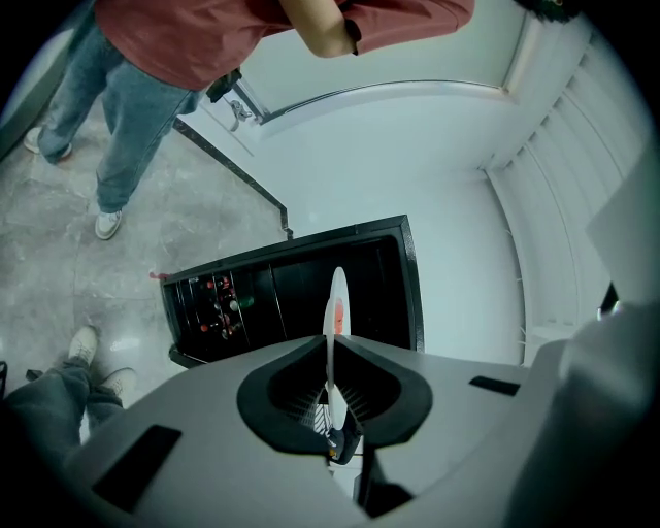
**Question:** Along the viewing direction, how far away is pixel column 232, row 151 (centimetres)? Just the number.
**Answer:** 93.3

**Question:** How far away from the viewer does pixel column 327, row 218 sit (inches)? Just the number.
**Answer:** 70.8

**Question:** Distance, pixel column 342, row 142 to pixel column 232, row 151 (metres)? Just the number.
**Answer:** 0.867

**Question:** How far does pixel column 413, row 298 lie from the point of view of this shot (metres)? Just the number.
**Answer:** 0.282

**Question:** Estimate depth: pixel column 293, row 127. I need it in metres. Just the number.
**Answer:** 0.869

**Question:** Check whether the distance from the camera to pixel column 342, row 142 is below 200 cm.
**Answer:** yes

